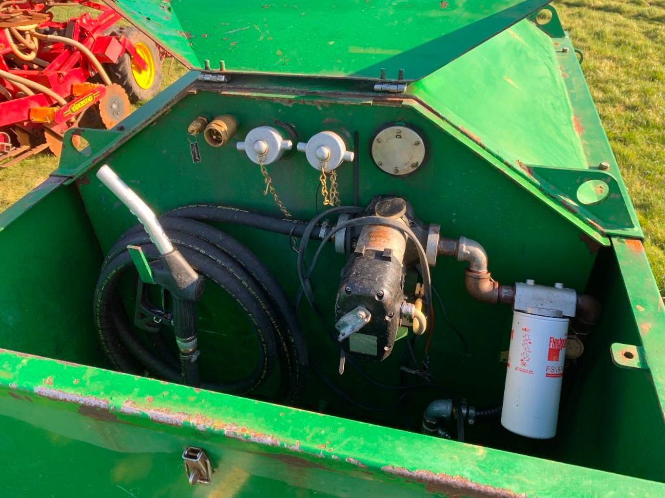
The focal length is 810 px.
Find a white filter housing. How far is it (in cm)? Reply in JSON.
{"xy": [534, 375], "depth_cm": 132.2}
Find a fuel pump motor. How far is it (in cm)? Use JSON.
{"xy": [374, 285], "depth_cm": 118.9}
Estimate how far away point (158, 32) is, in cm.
135.0
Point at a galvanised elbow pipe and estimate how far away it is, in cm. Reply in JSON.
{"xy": [477, 271], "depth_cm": 135.2}
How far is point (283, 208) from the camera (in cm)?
145.0
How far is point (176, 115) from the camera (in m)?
1.406
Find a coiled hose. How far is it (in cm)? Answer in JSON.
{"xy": [221, 274], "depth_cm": 140.2}
